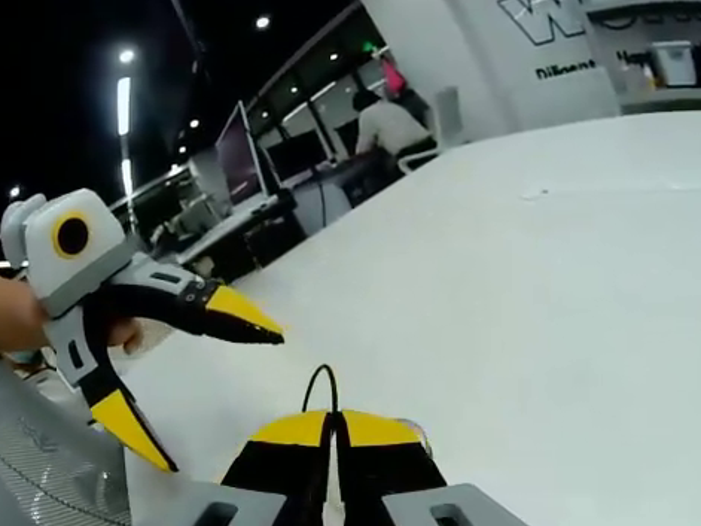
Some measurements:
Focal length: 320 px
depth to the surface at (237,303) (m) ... 0.17
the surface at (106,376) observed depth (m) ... 0.12
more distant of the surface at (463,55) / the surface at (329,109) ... surface at (329,109)
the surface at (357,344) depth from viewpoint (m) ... 0.27
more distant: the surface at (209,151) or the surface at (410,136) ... surface at (209,151)
